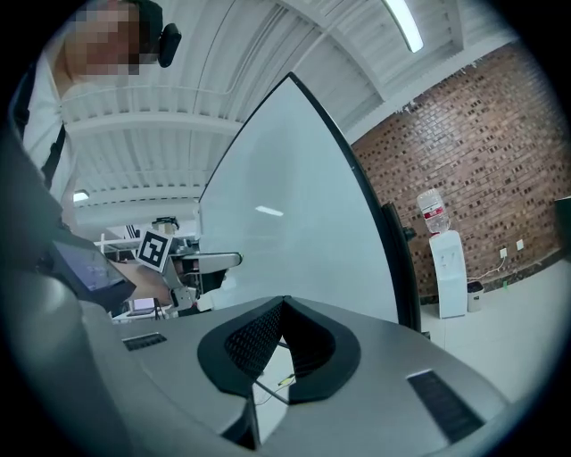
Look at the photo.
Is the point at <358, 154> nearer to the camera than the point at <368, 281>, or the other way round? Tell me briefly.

The point at <368, 281> is in front.

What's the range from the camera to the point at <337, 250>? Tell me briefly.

That's 27.9 centimeters.

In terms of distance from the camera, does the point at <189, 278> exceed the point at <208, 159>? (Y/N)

N

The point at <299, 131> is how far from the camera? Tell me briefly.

34.1 centimeters or so.

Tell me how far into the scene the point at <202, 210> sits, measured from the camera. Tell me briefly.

About 96.4 centimeters.

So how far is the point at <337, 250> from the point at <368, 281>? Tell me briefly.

Best guess: 9.0 centimeters.

